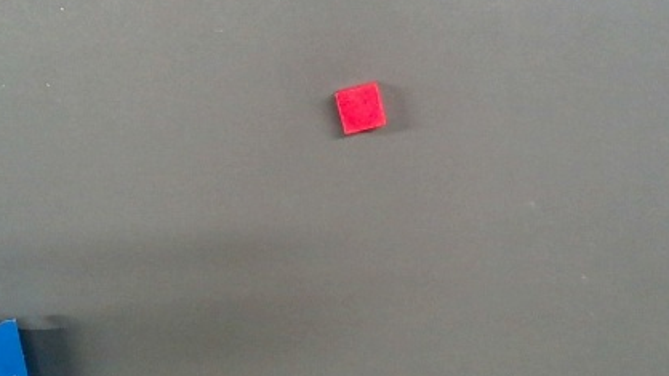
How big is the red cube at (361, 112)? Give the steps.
Actual size ~ 4.0 cm
Endpoints: (355, 85), (366, 130)
Size in pixels = sqrt((366 - 355)**2 + (130 - 85)**2) = 46 px
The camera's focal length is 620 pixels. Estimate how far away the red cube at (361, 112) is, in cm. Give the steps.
Distance from the camera = focal length * actual size / size in pixels = 620 * 4.0 / 46 = 53.9 cm
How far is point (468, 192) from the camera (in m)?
0.559
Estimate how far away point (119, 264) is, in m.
0.595
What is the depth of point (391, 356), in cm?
59.6
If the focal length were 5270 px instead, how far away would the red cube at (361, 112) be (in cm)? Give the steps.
Distance from the camera = focal length * actual size / size in pixels = 5270 * 4.0 / 46 = 458.3 cm
